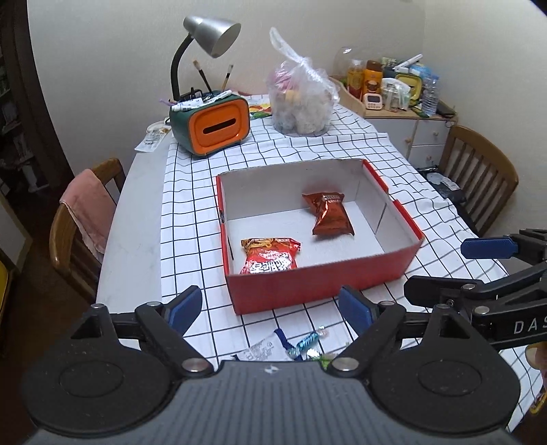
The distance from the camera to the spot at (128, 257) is 17 in.
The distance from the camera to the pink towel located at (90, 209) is 24 in.
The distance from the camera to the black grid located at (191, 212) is 20 in.
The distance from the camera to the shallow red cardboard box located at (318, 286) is 13 in.
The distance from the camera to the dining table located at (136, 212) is 21 in.
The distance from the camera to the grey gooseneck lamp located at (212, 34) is 22 in.
